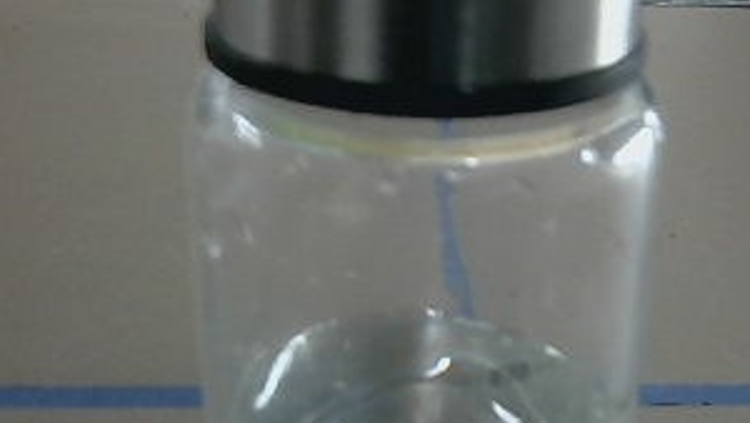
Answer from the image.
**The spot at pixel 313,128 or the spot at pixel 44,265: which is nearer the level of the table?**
the spot at pixel 44,265

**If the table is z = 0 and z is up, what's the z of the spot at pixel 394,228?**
about 13.4 cm

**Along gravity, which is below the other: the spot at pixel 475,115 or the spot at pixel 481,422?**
the spot at pixel 481,422

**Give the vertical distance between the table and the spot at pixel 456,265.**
about 12.9 cm

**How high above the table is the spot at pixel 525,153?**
about 14.1 cm

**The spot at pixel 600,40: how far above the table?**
about 15.2 cm

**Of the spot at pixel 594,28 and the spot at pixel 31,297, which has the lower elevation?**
the spot at pixel 31,297

